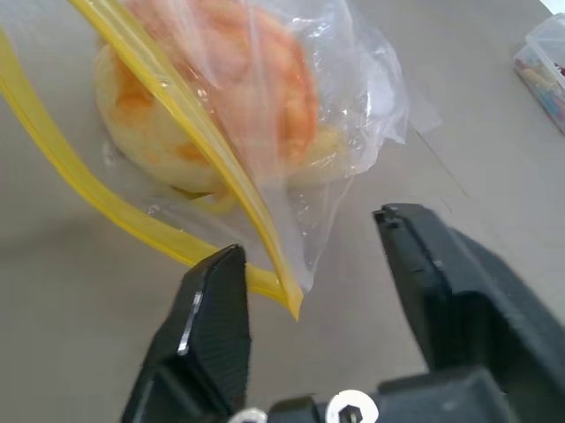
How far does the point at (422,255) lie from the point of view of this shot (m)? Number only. 0.068
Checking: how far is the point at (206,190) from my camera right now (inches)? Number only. 5.3
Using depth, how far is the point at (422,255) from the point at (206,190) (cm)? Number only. 8.8
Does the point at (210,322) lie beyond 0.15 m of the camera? No
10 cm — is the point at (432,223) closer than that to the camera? Yes
